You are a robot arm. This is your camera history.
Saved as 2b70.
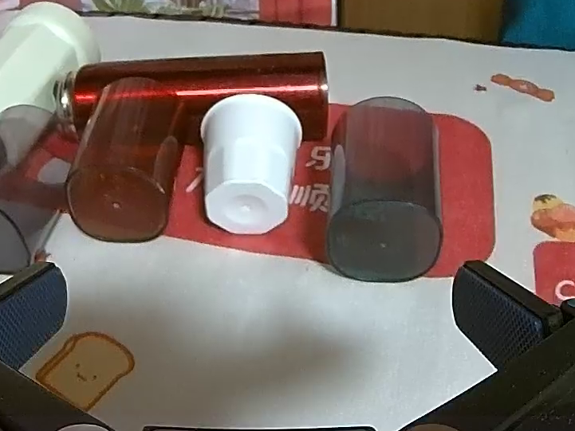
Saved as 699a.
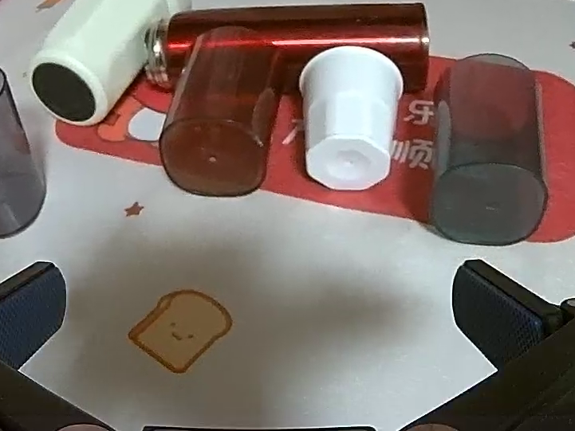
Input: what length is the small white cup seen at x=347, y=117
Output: About 0.086 m.
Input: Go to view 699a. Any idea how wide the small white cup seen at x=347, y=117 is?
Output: About 0.054 m.
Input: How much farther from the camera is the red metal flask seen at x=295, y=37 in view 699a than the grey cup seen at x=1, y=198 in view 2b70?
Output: 0.091 m.
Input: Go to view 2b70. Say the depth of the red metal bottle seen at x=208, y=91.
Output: About 0.408 m.
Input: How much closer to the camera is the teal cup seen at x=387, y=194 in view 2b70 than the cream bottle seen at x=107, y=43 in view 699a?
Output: 0.115 m.
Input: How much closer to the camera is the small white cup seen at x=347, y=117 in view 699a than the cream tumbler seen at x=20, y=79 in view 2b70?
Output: 0.084 m.
